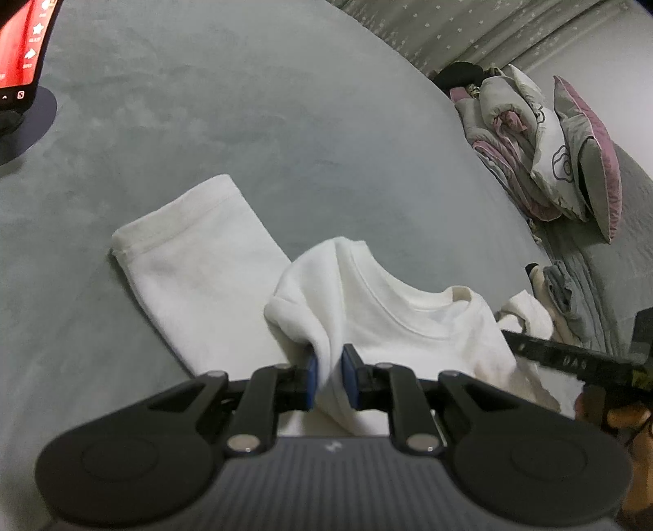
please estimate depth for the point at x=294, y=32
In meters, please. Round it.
Around 0.39 m.
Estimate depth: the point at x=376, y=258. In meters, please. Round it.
That's 0.24 m.
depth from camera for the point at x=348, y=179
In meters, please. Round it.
I'd say 0.27 m.
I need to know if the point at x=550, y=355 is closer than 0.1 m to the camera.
Nope
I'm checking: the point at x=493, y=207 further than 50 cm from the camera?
Yep
